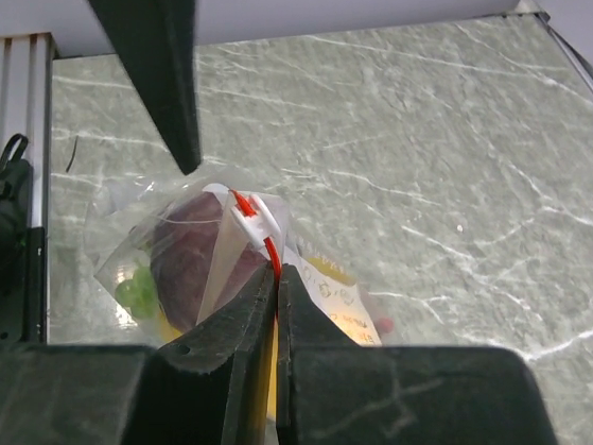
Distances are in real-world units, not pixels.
Prompt: Distance between the point at (29, 288) and the point at (524, 155) please
Response: 22.7 inches

Prompt: nearer the camera? the point at (532, 413) or the point at (570, 435)
Response: The point at (532, 413)

Prompt: quick check: the point at (571, 424) or the point at (121, 97) closer to cam?
Response: The point at (571, 424)

Prompt: Of the two, the point at (524, 155) and the point at (89, 262), which is closest to the camera?
Response: The point at (89, 262)

